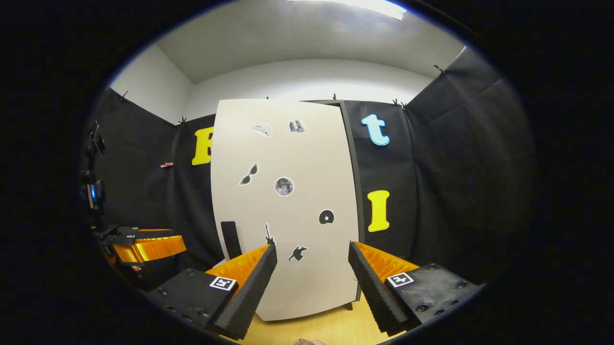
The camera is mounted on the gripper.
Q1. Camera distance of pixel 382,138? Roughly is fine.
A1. 337 millimetres

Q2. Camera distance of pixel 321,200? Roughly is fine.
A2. 137 millimetres

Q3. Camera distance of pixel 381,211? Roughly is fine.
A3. 319 millimetres

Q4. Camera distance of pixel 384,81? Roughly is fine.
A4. 433 millimetres

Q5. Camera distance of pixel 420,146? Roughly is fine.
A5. 307 millimetres

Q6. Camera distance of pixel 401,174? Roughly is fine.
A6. 328 millimetres

